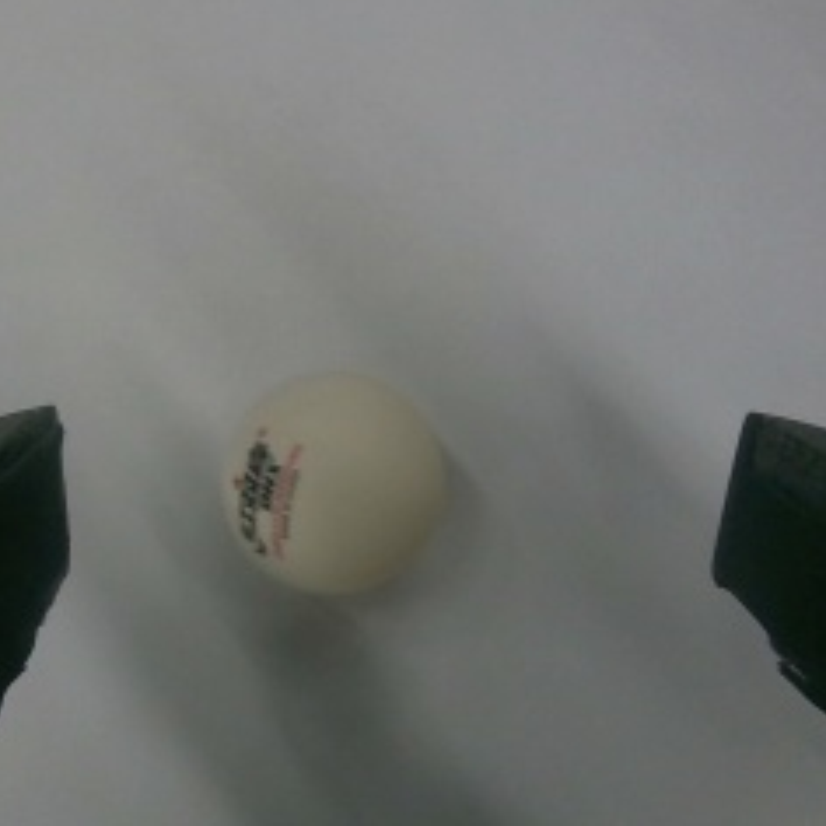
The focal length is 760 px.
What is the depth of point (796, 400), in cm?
17.3
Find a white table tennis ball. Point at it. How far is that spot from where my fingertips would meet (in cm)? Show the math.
Where the fingertips would meet: at (373, 449), depth ~ 11.2 cm
White table tennis ball: at (334, 467), depth ~ 12.3 cm
Ahead = object depth - fingertip depth = 12.3 - 11.2 = 1.1 cm
Right of the fingertips ~ -0.6 cm
Down from the fingertips ~ 0.4 cm
Distance = sqrt(ahead**2 + right**2 + down**2) = sqrt(1.1**2 + (-0.6)**2 + 0.4**2) = 1.3 cm
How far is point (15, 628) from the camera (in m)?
0.078
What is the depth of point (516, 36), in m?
0.206
